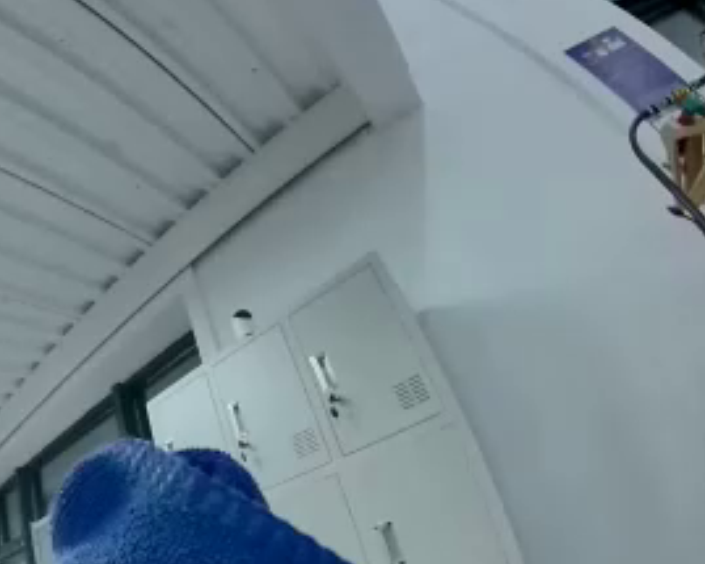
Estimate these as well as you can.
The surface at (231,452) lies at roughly 3.3 feet from the camera.
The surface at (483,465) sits 2.6 feet from the camera.
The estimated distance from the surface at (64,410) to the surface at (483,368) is 9.0 feet.
